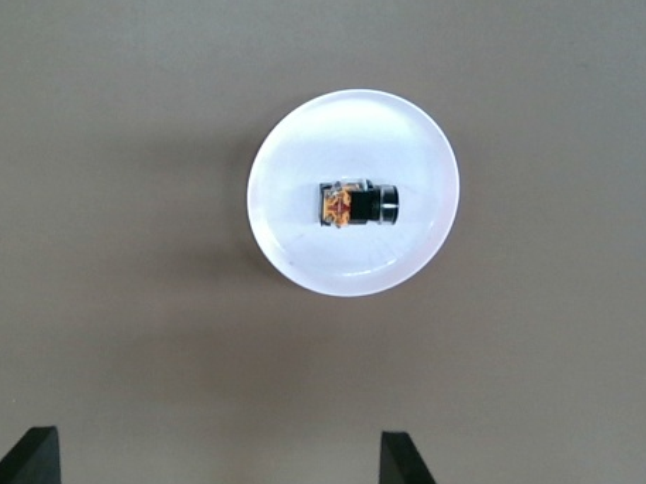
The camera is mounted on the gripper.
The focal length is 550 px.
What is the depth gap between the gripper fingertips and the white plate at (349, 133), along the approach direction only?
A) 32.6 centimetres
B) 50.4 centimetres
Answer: A
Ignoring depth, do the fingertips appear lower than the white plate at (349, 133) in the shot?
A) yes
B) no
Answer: A
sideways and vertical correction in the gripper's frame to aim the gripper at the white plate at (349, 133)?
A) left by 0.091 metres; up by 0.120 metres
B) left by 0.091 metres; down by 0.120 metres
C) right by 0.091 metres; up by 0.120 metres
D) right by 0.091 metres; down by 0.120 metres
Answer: C
